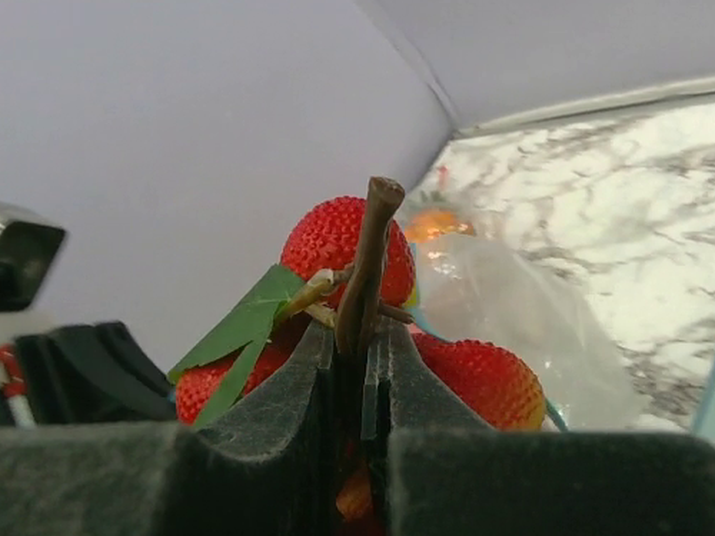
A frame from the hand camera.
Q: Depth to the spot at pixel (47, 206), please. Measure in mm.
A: 579 mm
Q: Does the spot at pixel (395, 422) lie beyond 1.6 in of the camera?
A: yes
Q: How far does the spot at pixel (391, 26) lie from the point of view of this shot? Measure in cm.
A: 75.9 cm
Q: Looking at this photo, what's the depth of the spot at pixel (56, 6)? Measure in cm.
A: 56.6 cm
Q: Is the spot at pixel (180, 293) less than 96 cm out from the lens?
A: yes
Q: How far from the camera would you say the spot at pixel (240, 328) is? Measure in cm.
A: 14.8 cm
